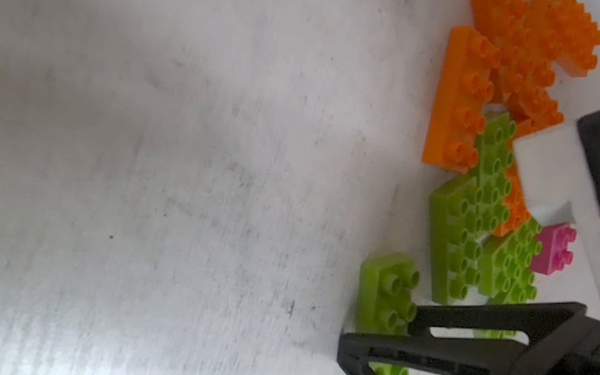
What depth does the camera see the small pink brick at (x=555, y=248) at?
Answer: 36.3 cm.
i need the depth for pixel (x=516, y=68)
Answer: 29.0 cm.
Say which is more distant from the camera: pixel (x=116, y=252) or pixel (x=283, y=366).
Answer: Pixel (x=283, y=366).
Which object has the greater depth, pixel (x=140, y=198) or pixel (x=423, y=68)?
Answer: Pixel (x=423, y=68).
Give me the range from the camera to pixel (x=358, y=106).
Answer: 20.8 cm.
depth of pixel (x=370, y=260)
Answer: 23.2 cm.
